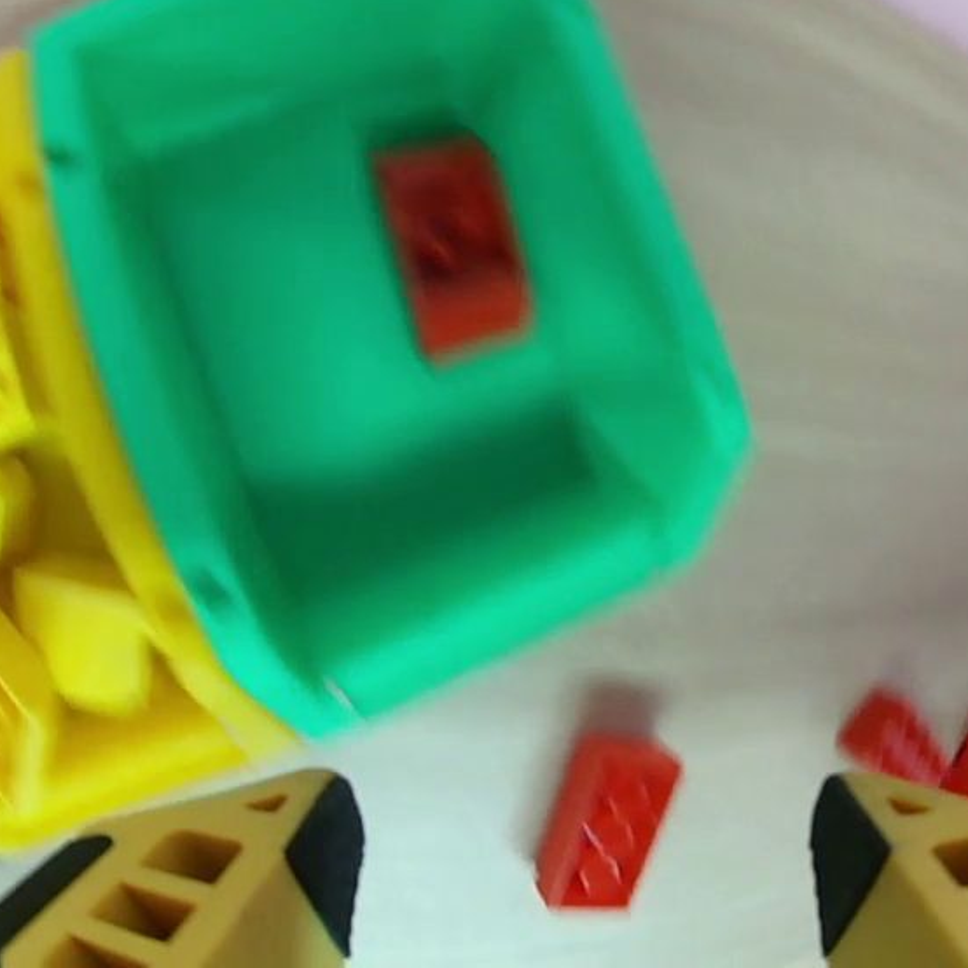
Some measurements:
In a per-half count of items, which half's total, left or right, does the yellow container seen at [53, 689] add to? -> Left.
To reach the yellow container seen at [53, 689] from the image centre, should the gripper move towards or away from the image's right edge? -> Away from.
